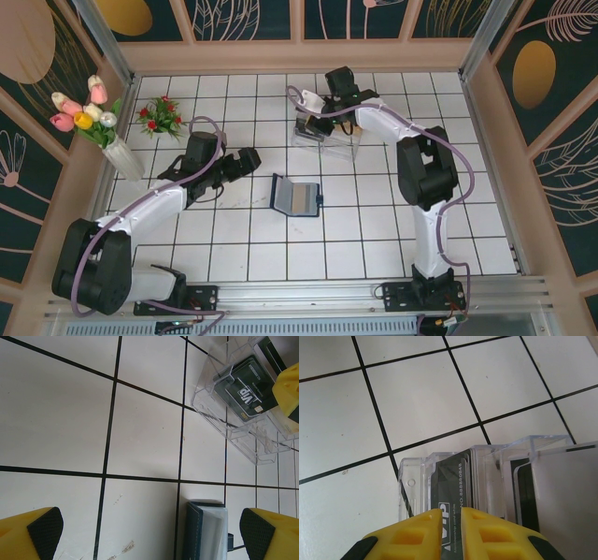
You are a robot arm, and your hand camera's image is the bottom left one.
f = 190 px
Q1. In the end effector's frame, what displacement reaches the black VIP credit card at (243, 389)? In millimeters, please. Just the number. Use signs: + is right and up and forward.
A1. 123, 35, 185

